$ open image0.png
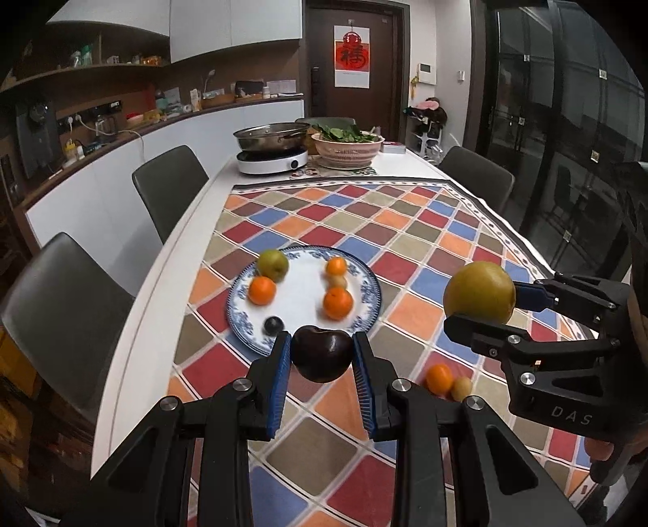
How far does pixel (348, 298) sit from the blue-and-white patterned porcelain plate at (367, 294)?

4.2 centimeters.

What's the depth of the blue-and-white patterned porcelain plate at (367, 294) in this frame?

34.4 centimeters.

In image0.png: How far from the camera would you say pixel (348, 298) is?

31.3 centimeters.

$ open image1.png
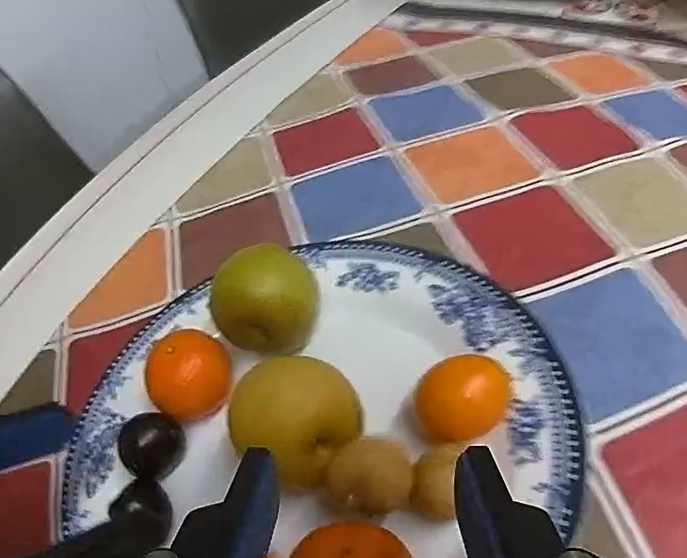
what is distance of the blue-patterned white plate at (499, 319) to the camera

21.6 centimeters.

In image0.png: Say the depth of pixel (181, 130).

128.2 centimeters.

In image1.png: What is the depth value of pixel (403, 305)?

23.9 centimeters.

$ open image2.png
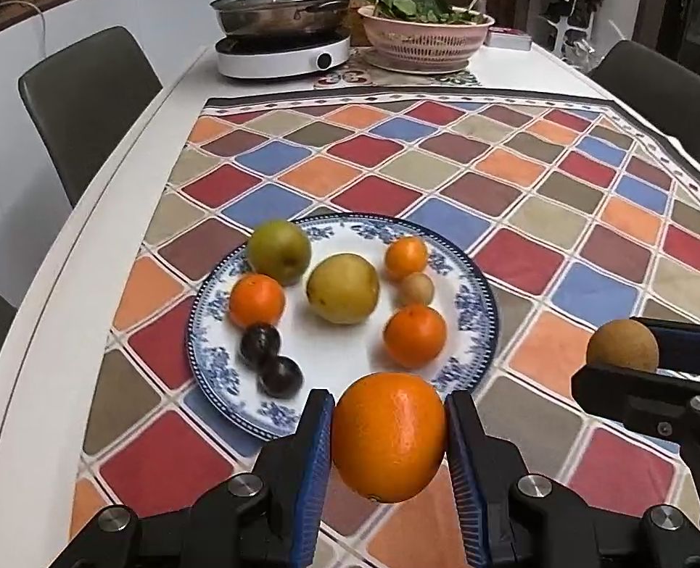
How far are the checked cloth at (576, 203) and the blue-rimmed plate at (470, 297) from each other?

20.8 centimeters.

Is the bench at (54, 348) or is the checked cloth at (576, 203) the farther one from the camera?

The checked cloth.

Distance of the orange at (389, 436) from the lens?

10.0 centimeters.

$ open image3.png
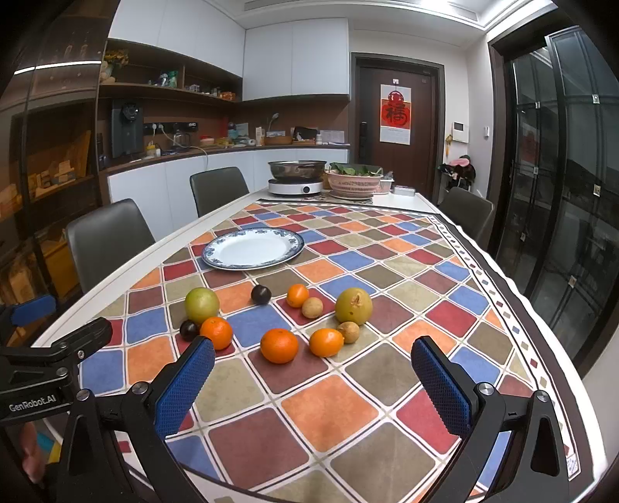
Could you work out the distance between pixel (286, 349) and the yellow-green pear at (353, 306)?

9.4 centimeters.

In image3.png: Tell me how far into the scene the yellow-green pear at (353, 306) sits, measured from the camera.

27.2 centimeters.

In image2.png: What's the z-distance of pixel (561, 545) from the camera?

5.7 centimeters.

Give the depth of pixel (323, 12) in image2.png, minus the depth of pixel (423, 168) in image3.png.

-158.7 centimeters.

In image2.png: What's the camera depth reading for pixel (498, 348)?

29.1 centimeters.

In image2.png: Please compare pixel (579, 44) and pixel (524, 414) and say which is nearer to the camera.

Pixel (524, 414).

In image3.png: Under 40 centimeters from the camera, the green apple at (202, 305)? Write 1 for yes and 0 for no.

1

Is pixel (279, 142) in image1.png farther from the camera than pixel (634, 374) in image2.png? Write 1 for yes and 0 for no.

1

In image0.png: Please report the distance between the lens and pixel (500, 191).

61.2 centimeters.

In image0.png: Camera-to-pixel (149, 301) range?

35.0 centimeters.

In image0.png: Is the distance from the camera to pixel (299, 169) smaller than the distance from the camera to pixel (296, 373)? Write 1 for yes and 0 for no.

0

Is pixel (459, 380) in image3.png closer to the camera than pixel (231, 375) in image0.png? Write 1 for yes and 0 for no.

1

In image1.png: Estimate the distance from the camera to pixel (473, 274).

23.4 centimeters.

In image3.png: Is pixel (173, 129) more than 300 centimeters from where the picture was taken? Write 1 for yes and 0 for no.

0

